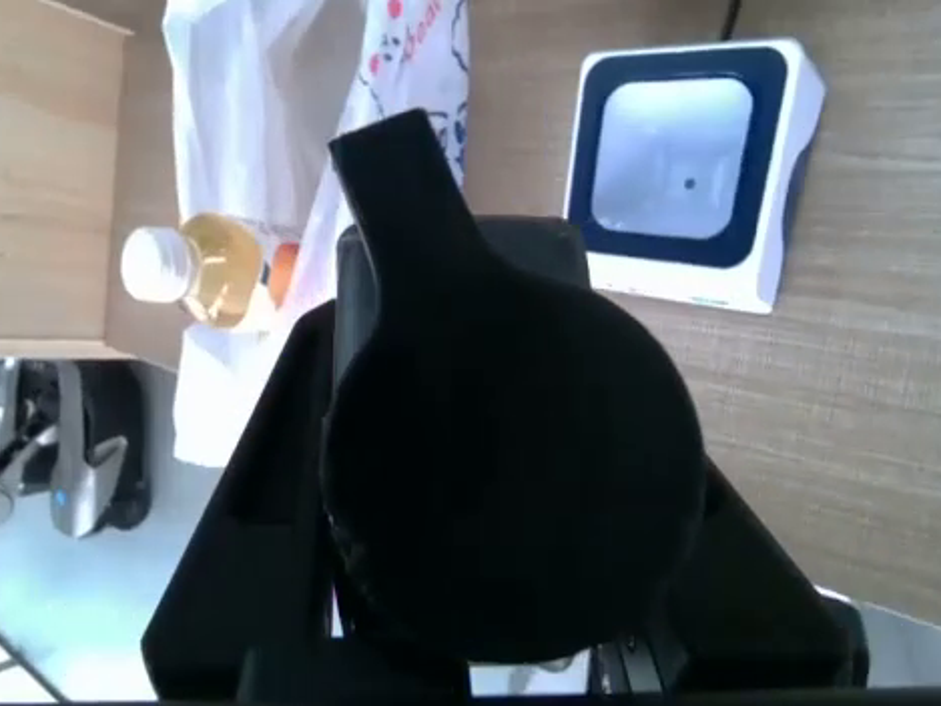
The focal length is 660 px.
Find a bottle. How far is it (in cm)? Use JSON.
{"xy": [211, 263], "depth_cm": 36.2}
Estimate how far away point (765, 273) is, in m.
0.28
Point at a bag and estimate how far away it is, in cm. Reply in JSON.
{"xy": [295, 69], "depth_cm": 46.9}
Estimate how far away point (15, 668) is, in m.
2.47
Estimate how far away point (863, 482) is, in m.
0.29
